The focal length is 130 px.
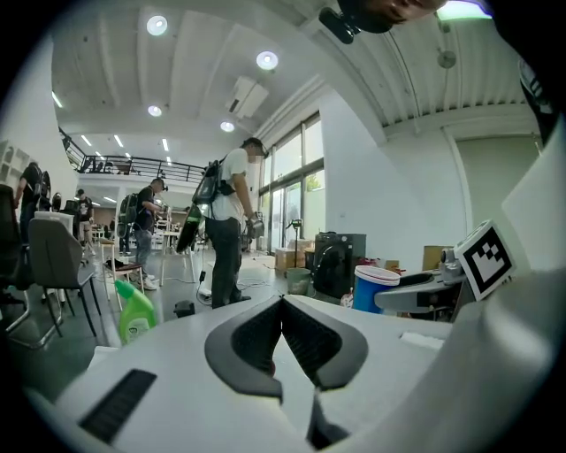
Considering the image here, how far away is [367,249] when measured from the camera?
197.5cm

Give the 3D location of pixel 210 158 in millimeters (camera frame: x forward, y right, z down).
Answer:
(5186, -3241, -3104)

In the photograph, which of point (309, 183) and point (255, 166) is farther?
point (255, 166)

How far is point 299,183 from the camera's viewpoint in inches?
144.92

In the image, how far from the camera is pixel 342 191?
234.0 cm

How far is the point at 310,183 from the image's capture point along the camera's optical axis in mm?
3396

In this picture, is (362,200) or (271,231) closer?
(362,200)

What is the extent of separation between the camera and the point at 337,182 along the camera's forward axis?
2.43 metres

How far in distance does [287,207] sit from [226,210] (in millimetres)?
3140

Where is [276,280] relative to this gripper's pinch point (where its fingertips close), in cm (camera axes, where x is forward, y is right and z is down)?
(211.1, -12.6, 86.8)

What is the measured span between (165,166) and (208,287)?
5421 millimetres

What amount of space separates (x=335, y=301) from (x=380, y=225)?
1.34 metres

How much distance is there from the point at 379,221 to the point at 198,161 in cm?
655.0

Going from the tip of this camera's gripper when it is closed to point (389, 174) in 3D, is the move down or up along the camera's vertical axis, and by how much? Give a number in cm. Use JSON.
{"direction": "up", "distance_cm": 88.3}

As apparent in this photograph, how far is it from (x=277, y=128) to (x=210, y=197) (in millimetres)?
4441

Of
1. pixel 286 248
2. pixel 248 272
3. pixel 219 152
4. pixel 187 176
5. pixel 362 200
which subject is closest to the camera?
pixel 362 200

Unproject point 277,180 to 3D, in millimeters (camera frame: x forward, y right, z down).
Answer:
(4293, -197, -1561)

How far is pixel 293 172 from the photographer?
3.68 m

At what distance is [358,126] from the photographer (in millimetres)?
1981

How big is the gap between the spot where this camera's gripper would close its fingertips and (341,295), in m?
1.77

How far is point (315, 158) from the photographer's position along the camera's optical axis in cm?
322.8

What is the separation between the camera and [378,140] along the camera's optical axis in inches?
64.66

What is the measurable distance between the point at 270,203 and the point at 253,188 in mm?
1208

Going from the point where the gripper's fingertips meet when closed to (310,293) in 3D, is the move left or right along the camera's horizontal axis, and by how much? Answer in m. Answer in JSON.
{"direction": "right", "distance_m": 0.387}

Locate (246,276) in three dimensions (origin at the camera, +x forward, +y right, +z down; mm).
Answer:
(2322, -675, 893)

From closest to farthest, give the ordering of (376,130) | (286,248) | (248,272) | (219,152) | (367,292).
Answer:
(367,292) < (376,130) < (248,272) < (286,248) < (219,152)
